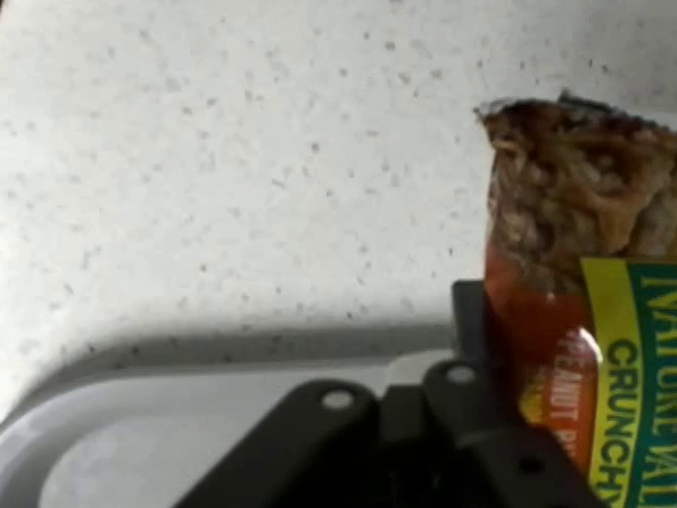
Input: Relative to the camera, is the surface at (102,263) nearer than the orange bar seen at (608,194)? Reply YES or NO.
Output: NO
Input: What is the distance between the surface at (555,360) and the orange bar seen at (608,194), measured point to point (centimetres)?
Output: 3.1 cm
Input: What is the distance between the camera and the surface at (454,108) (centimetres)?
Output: 23.0 cm
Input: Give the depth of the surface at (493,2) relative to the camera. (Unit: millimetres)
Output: 221 mm
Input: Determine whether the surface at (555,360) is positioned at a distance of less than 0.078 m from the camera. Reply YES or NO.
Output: NO
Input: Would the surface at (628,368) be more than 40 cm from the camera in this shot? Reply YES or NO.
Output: NO
